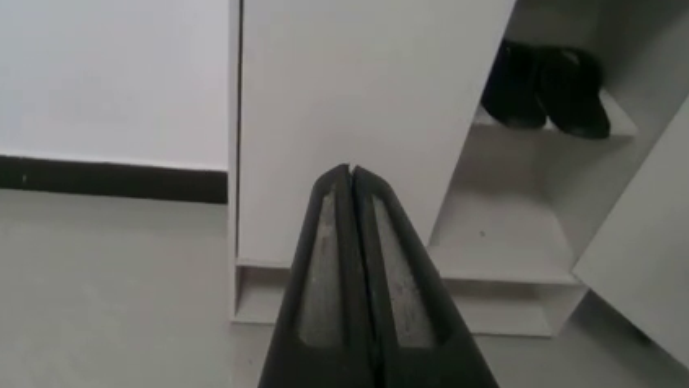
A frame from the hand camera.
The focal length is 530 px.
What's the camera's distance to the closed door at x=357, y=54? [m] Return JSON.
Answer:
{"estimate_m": 0.435}
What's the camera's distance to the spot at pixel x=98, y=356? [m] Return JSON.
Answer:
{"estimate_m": 0.610}
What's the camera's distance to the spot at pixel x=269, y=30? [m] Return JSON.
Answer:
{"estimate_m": 0.411}
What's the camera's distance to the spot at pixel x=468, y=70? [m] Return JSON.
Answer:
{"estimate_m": 0.457}
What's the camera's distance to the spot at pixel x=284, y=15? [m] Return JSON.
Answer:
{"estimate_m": 0.405}
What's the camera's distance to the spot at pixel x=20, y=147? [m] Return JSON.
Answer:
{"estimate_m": 0.736}
